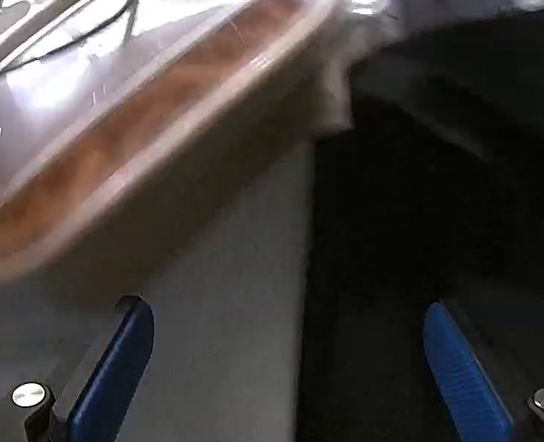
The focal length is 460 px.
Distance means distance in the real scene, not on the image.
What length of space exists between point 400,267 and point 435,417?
4.8cm

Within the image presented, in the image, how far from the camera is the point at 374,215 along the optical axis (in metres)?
0.151

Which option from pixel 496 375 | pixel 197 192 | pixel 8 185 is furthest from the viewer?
pixel 197 192

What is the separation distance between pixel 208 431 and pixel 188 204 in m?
0.073

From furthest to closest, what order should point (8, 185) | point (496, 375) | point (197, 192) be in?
point (197, 192)
point (8, 185)
point (496, 375)

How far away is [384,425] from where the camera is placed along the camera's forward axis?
0.385 ft

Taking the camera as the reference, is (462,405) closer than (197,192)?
Yes

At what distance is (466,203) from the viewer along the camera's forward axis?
0.141 metres

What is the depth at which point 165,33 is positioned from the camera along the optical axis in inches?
5.56

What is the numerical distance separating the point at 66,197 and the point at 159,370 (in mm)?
66

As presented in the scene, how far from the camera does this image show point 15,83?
14.4cm

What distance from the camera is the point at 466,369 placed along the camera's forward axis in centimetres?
8.2

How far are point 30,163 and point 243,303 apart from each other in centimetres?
8.2

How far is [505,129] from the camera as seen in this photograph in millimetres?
142

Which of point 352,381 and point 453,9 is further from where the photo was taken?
point 453,9

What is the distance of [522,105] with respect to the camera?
14.2cm

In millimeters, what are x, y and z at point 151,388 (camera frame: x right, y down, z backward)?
(-41, 57, -144)

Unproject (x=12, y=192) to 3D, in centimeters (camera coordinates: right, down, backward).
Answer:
(-7.7, -0.7, -12.0)

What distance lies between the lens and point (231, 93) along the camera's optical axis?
127mm

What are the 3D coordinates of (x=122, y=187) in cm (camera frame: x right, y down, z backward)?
(-4.0, -0.9, -11.8)

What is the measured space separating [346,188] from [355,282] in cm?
3.6

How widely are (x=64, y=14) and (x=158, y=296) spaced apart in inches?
4.66

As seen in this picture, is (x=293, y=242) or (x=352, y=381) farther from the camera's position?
(x=293, y=242)
